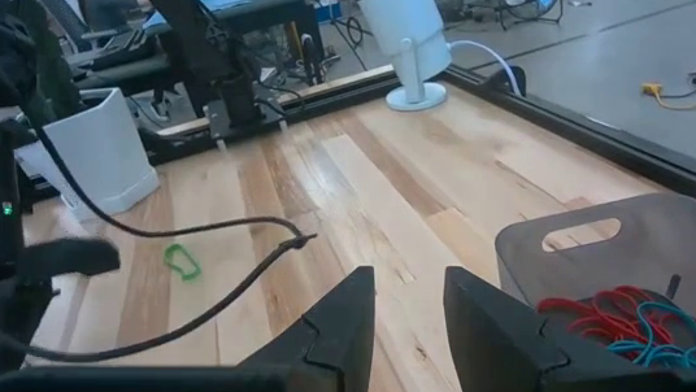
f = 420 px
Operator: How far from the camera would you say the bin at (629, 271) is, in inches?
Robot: Its depth is about 11.4 inches.
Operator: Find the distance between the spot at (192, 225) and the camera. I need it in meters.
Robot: Around 0.524 meters.
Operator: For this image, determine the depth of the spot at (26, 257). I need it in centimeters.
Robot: Somewhere near 30.3 centimeters.
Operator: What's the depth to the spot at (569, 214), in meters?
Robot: Around 0.271 meters.
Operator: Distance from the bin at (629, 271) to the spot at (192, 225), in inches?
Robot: About 17.9 inches.
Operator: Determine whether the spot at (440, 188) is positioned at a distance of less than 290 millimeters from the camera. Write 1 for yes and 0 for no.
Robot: 0
